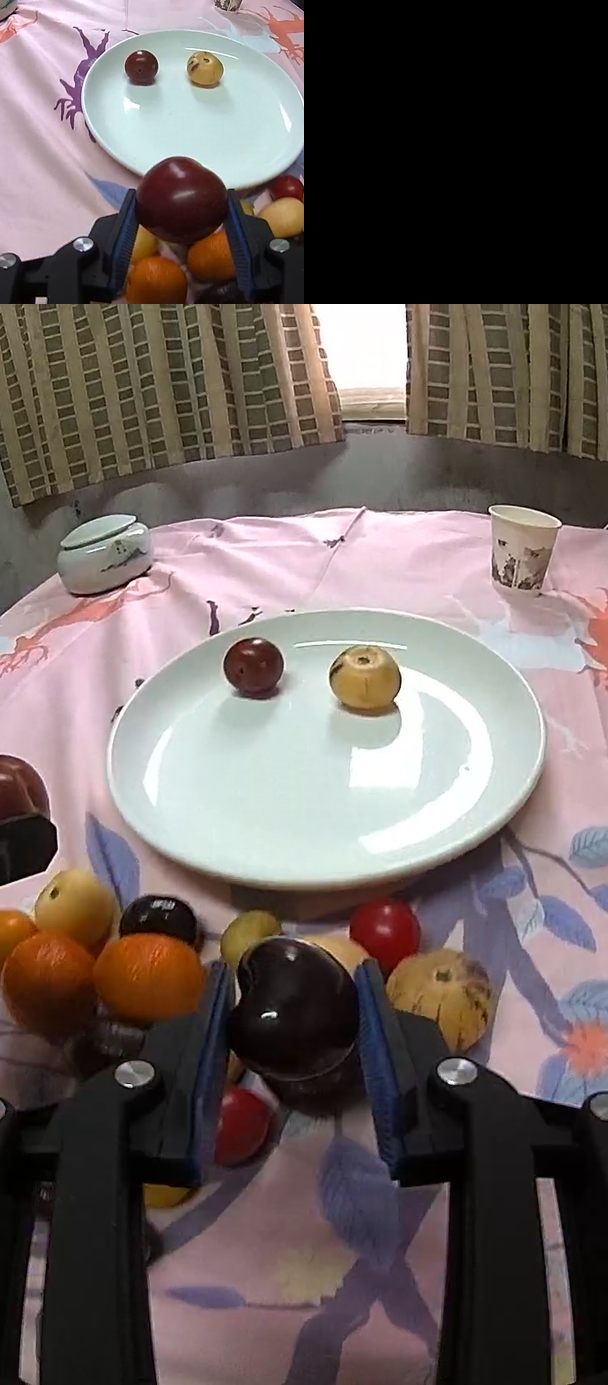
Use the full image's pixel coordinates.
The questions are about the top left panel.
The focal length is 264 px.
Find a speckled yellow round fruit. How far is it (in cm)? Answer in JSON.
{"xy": [204, 69], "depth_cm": 30.7}
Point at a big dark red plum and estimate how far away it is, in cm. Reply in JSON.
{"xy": [181, 200], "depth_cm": 10.1}
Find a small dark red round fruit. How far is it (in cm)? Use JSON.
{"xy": [142, 67], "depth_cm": 29.8}
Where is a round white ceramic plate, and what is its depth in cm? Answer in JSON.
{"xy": [202, 138], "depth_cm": 27.4}
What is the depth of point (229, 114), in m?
0.302
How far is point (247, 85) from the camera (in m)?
0.339
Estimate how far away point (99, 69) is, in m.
0.295
